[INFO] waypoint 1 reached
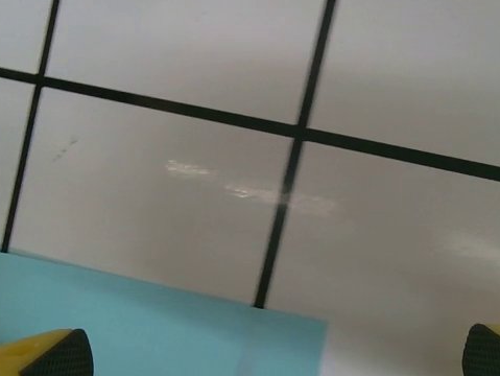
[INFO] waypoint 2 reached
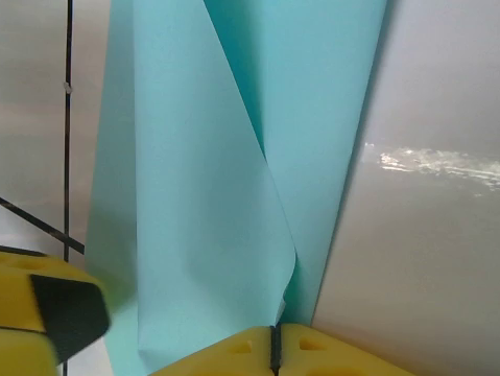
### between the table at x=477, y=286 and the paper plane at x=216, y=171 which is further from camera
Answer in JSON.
{"value": "paper plane"}

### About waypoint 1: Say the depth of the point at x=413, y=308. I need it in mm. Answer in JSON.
{"value_mm": 113}

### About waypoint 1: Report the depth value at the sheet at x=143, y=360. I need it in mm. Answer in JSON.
{"value_mm": 138}

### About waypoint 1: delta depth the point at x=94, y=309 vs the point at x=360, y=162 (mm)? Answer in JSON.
{"value_mm": 25}

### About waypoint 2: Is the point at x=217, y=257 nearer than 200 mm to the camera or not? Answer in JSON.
{"value": true}

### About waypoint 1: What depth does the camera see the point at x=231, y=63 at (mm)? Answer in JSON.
{"value_mm": 132}

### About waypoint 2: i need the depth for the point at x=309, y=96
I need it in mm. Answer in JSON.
{"value_mm": 84}

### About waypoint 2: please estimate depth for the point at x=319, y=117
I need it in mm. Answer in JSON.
{"value_mm": 83}

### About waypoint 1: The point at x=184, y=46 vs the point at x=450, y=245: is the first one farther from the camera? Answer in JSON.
{"value": true}

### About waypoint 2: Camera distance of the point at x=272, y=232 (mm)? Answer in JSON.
{"value_mm": 91}

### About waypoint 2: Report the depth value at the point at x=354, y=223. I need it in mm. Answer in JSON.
{"value_mm": 81}

